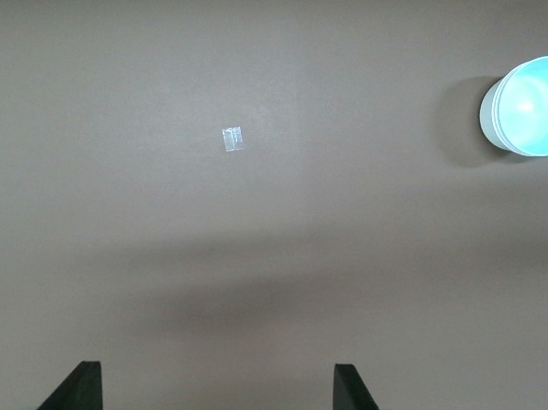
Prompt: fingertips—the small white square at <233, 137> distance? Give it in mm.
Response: 391 millimetres

